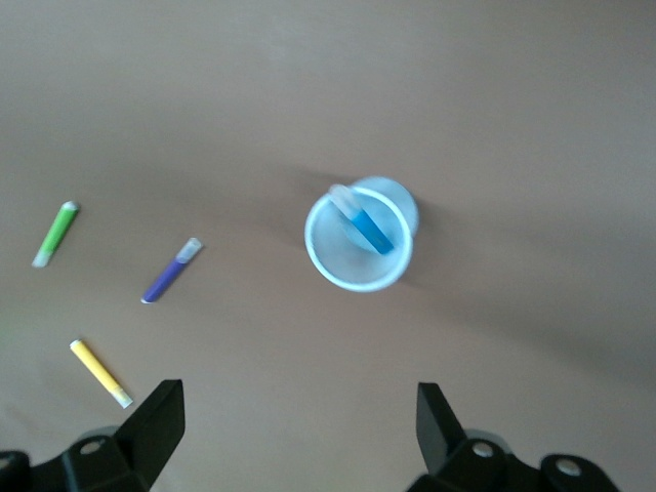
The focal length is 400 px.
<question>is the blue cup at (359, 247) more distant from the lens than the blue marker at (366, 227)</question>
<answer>yes</answer>
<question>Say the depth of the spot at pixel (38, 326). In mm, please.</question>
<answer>Somewhere near 645 mm.</answer>
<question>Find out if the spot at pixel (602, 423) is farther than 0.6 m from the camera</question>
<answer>no</answer>
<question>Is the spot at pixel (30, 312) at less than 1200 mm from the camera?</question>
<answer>yes</answer>
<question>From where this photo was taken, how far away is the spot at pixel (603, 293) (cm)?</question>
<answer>Somewhere near 37.6 cm.</answer>
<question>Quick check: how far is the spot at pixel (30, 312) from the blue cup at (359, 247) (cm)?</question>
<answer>Just about 57.2 cm.</answer>
